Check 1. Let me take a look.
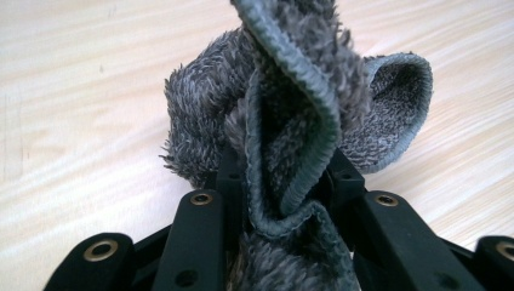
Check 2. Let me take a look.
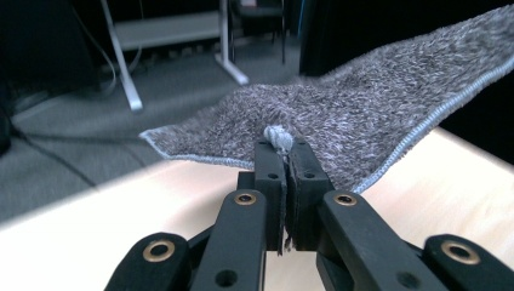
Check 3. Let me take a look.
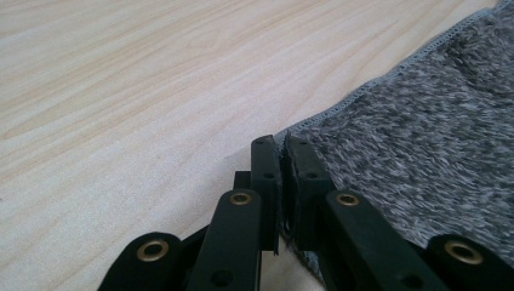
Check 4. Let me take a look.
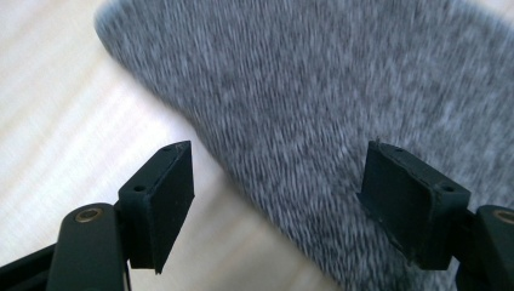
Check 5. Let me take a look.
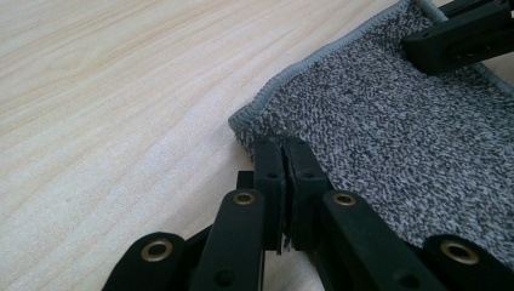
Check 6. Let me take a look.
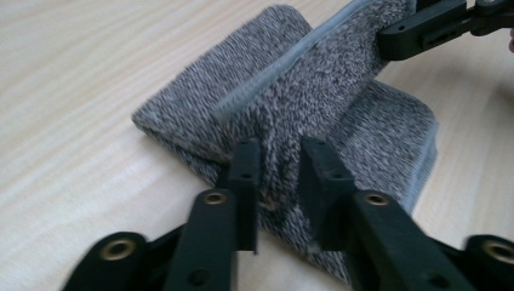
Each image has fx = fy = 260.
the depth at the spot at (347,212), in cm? roughly 7.5 centimetres
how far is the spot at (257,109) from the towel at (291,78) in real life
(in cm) roughly 2.3 centimetres
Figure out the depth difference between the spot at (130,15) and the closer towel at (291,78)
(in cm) roughly 8.3 centimetres
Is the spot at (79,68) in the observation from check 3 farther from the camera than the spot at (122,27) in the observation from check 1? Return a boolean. false
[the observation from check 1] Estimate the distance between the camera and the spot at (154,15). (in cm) roughly 24.2 centimetres
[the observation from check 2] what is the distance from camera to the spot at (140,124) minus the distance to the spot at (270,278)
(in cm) roughly 121.4 centimetres
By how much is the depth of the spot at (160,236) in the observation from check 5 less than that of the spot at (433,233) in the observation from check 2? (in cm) 28.6 centimetres
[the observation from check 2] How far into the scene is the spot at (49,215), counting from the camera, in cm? roughly 34.1 centimetres
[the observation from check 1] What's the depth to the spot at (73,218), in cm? roughly 13.8 centimetres
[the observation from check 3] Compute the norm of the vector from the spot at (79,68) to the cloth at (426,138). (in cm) roughly 17.6 centimetres
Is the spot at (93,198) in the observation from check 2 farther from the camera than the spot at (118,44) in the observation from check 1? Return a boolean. true
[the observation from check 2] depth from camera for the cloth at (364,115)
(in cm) roughly 17.7 centimetres
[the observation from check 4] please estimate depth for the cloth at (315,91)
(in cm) roughly 12.5 centimetres
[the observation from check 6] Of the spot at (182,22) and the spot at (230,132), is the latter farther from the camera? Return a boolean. false
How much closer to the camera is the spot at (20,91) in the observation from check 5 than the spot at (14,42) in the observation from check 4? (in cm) 2.3 centimetres
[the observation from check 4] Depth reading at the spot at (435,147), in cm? roughly 11.4 centimetres
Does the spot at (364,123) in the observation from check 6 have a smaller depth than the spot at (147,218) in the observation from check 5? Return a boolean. false
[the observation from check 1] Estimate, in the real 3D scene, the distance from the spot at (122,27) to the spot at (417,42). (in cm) roughly 25.6 centimetres
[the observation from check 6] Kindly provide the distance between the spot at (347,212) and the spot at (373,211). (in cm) roughly 1.0 centimetres
